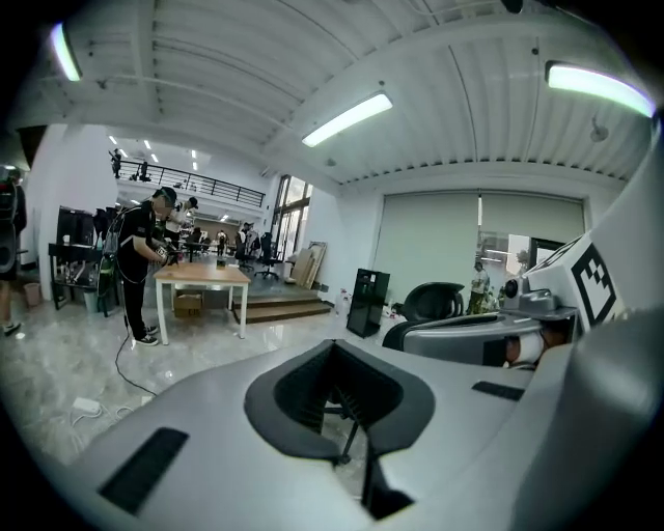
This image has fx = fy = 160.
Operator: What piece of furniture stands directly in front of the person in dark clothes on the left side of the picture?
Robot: A table
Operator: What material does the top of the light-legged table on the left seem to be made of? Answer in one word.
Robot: Wood
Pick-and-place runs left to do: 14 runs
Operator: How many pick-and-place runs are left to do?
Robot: 14 runs
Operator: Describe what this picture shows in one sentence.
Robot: A wide-angle view of a bright indoor workspace, with a grey gripper in the foreground, a person in dark clothes and a cap standing at a table, and other people and chairs in the background.
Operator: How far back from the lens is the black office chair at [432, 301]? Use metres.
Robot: Approx. 0.53 m
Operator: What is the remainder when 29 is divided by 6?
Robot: 5
